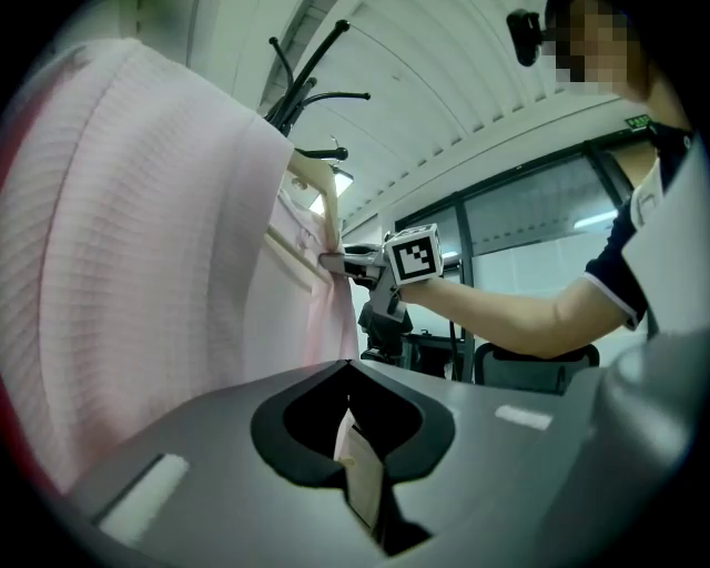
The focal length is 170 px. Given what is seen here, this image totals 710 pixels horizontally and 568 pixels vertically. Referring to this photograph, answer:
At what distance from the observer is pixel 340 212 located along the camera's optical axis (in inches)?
109.99

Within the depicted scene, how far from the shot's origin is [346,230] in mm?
2983

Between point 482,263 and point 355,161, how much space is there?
1797mm

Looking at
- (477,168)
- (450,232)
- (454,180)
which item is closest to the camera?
(477,168)

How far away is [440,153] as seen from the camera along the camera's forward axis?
4.819 feet

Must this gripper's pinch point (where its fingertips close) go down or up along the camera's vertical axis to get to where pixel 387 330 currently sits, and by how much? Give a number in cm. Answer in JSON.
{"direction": "down", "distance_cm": 40.7}

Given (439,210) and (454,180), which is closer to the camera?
(454,180)

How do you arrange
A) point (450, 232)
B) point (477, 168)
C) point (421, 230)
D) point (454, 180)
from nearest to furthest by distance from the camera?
1. point (421, 230)
2. point (477, 168)
3. point (454, 180)
4. point (450, 232)

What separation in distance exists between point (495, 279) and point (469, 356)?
2.493 feet

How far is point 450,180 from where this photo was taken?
1.55 metres

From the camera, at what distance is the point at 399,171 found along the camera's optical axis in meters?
1.83

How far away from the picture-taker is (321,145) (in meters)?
1.56

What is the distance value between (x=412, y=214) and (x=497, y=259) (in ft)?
4.36

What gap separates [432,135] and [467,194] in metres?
0.78

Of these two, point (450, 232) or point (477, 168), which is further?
point (450, 232)

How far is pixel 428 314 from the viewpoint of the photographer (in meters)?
1.79

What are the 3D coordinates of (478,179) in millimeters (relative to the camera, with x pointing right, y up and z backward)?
(1387, 1138, -1426)

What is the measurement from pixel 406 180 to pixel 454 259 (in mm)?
1156

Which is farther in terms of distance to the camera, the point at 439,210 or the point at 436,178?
the point at 439,210

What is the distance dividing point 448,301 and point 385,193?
92.83 inches

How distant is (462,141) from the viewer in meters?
1.25

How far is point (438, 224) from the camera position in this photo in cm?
195.7

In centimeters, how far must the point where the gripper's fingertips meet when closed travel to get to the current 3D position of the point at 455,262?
181.4

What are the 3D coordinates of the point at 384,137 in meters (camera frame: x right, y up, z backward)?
(0.325, 1.502, -1.403)

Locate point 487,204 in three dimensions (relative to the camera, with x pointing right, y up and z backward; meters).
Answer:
(1.476, 0.850, -1.457)

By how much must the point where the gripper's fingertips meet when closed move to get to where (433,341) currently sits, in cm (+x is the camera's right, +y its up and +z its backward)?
(85.3, -58.2, -153.7)
